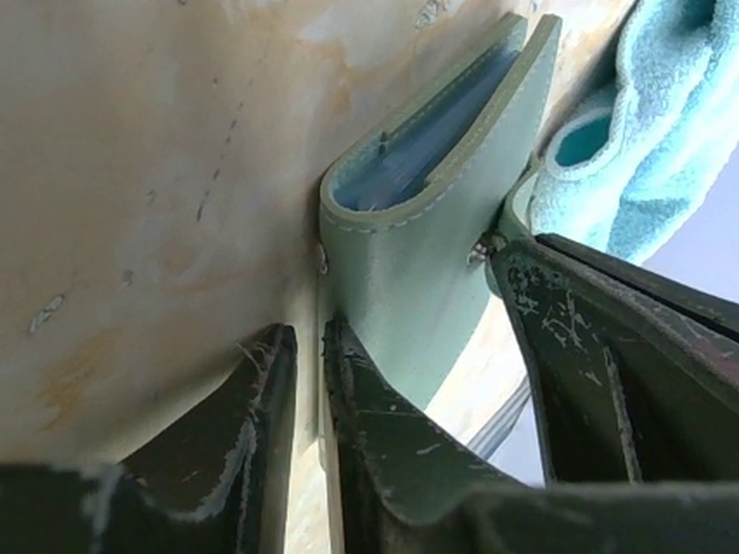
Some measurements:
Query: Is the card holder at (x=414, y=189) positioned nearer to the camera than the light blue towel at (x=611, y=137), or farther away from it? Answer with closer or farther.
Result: Closer
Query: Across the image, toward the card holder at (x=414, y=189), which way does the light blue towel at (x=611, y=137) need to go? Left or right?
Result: Left
